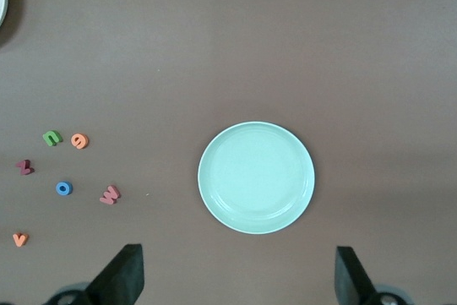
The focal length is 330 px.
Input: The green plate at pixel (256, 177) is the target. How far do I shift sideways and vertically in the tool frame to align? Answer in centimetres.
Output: The gripper should go 0.1 centimetres to the right and 6.1 centimetres down.
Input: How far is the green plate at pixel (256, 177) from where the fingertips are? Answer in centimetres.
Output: My estimate: 41.0 centimetres.
